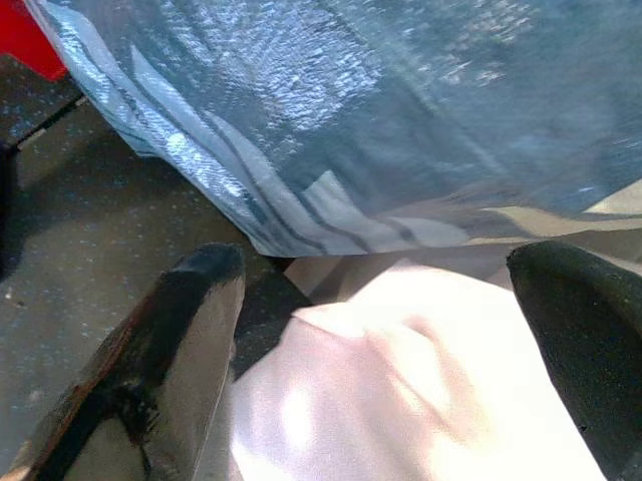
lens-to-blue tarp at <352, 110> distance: 16.5 centimetres.
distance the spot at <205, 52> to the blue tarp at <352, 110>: 8.1 centimetres.
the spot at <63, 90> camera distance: 50.5 centimetres.
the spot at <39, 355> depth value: 49.2 centimetres.
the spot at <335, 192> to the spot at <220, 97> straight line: 7.9 centimetres.
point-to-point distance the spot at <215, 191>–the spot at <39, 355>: 33.9 centimetres.
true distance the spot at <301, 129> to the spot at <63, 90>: 46.1 centimetres.
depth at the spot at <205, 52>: 19.1 centimetres.
